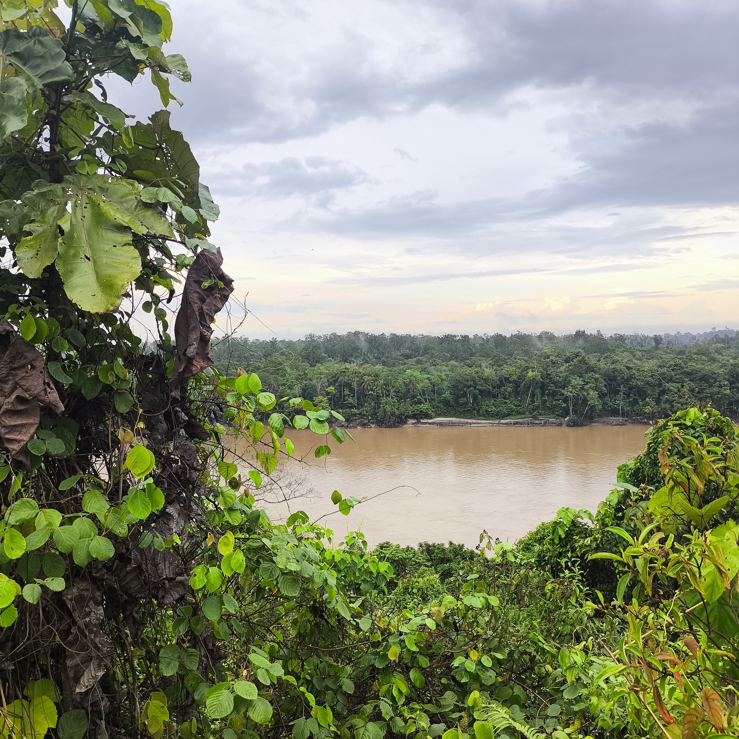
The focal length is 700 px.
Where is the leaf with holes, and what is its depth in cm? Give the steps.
Pixel: (95, 253)
Endpoints: (83, 176), (105, 311)
Size in the image = √((105 − 83)² + (311 − 176)²) = 137 px
Physical size ≈ 32.8 cm
Distance = focal length × physical size ÷ size in the image = 700 × 32.8 ÷ 137 = 167.6 cm
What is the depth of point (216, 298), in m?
1.762
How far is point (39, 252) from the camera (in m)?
1.677
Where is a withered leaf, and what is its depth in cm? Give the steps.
Pixel: (199, 315)
Endpoints: (178, 397), (218, 249)
Size in the image = √((218 − 178)² + (397 − 249)²) = 153 px
Physical size ≈ 38.3 cm
Distance = focal length × physical size ÷ size in the image = 700 × 38.3 ÷ 153 = 175.2 cm
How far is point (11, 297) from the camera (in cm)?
173.7
